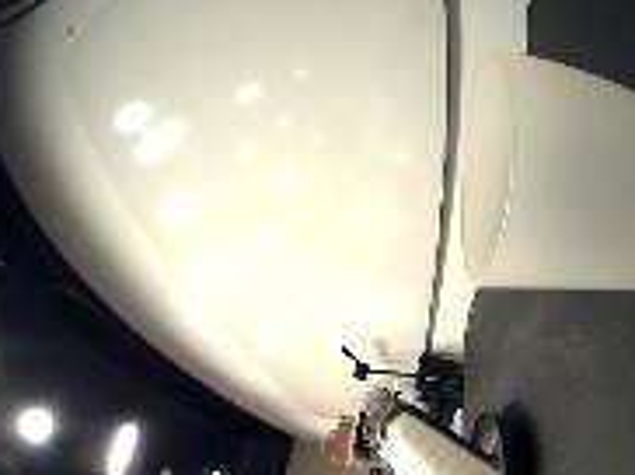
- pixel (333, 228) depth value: 0.823 m
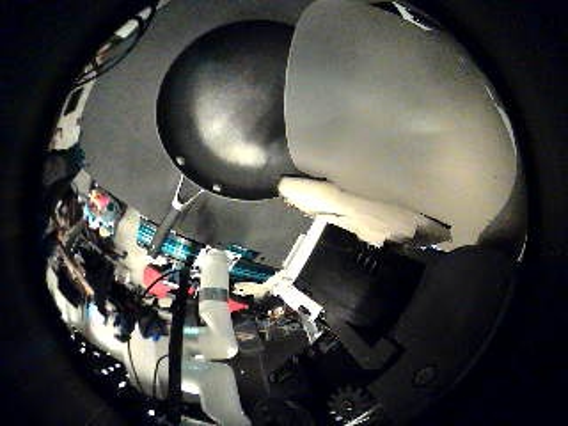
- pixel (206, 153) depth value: 0.169 m
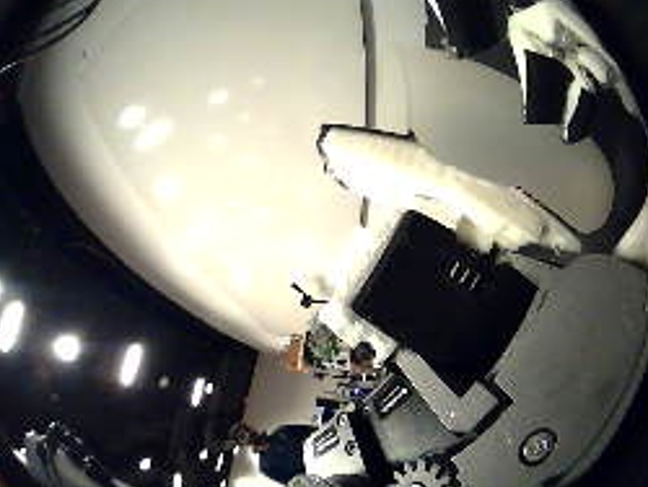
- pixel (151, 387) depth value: 2.291 m
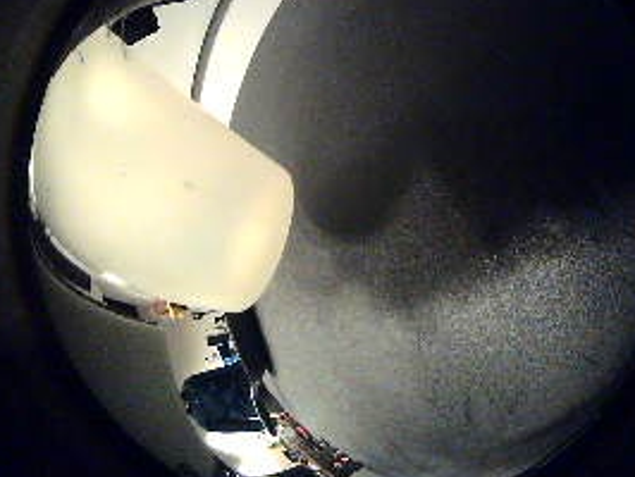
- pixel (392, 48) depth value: 0.050 m
